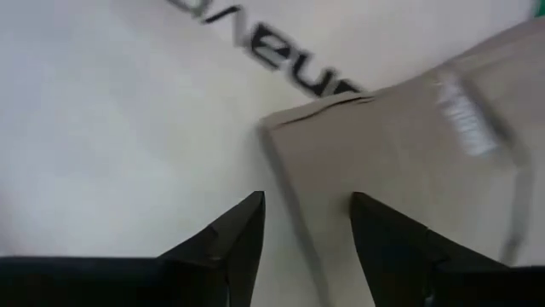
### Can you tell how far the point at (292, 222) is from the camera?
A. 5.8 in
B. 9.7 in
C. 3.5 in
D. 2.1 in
A

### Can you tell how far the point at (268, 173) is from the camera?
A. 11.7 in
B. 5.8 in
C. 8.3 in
B

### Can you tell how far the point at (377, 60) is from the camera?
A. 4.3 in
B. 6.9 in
B

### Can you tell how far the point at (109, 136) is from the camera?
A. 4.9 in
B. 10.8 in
A

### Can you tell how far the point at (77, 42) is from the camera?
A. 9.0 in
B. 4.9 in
B

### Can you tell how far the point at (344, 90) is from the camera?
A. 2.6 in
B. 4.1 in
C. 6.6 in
C

